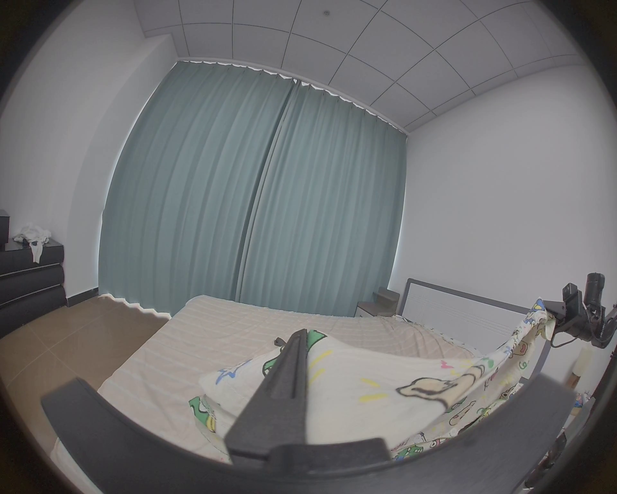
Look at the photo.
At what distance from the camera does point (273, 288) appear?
153.1 cm.
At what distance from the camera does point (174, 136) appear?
115.0 cm.
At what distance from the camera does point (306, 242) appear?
159.8 cm.
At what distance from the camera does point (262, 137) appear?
140.0 cm.
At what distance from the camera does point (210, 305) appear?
102.8 cm.
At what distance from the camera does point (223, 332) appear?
77.3 cm.
